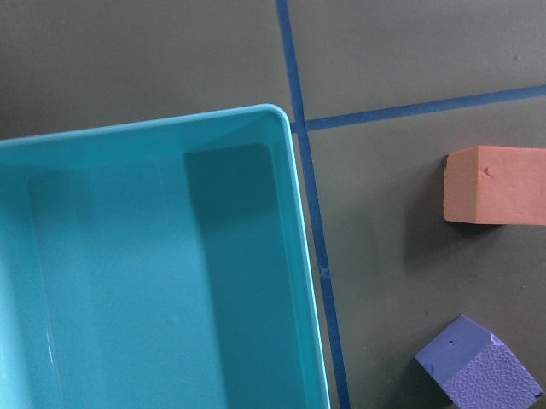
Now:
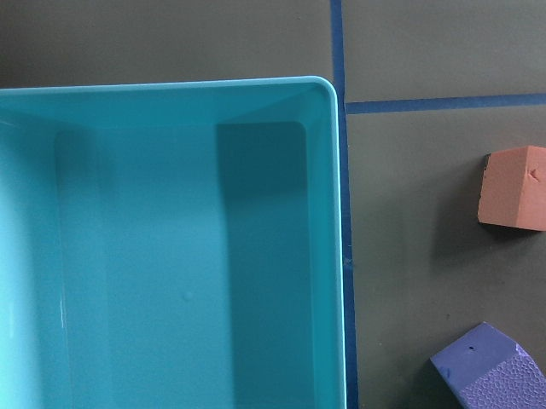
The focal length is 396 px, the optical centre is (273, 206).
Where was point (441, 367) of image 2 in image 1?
[425, 364]
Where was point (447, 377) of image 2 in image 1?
[431, 373]
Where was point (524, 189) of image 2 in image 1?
[479, 186]
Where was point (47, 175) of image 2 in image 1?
[25, 218]
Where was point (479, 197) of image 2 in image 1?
[443, 196]
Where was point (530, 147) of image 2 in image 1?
[480, 147]
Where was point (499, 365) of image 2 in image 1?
[476, 357]
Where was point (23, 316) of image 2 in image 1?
[13, 358]
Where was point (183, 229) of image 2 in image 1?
[163, 257]
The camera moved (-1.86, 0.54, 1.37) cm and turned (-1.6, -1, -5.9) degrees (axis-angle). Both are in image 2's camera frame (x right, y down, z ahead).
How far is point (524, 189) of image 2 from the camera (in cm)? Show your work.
In image 1: (479, 186)
Lens distortion: small
Without the rotation = (479, 186) rotated by (1.6, 1, 5.9) degrees = (490, 197)
Disparity in x = 490 - 524 = -34 px
Pixels from centre = 490 - 273 = 217 px
Depth = (focal length * move right - pixels from centre * move ahead) / disparity = (396 * (-1.86) - 217 * 1.37) / (-34) = (-736.56 - 297.29) / (-34) = -1033.85 / (-34) = 30.4 cm
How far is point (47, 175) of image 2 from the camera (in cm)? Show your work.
In image 1: (25, 218)
Lens distortion: small
Without the rotation = (25, 218) rotated by (1.6, 1, 5.9) degrees = (35, 182)
Disparity in x = 35 - 47 = -12 px
Pixels from centre = 35 - 273 = -238 px
Depth = (focal length * move right - pixels from centre * move ahead) / disparity = (396 * (-1.86) - (-238) * 1.37) / (-12) = (-736.56 - (-326.06)) / (-12) = -410.5 / (-12) = 34.2 cm
